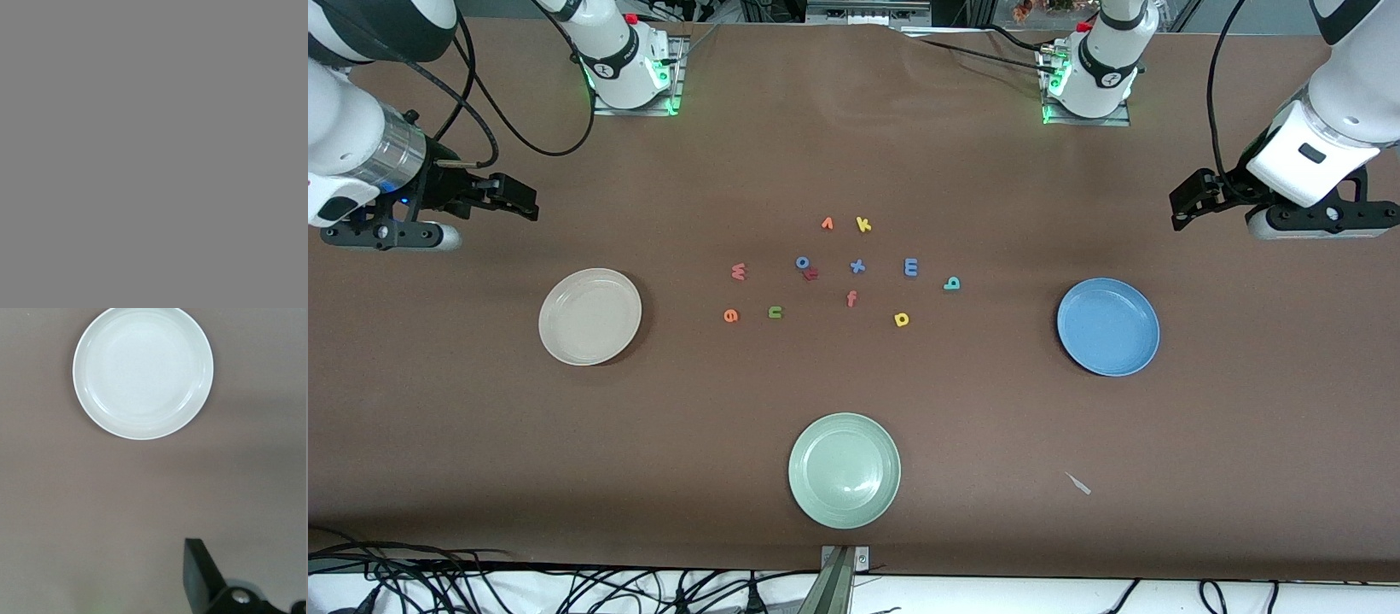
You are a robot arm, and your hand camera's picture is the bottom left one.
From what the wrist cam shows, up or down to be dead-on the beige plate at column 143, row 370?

That's a move up.

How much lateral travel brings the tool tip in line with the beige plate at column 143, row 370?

About 2.6 in to the right.

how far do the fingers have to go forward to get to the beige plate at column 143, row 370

I'd say 14.0 in.

